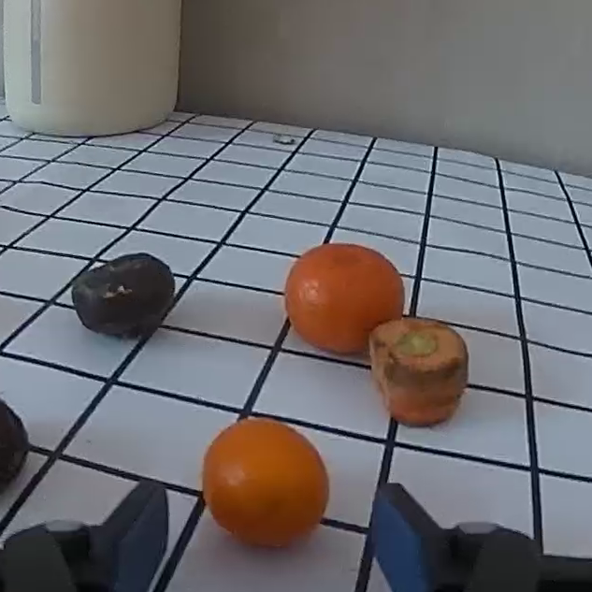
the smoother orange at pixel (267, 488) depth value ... 16.1 centimetres
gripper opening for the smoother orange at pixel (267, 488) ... 3.1 centimetres
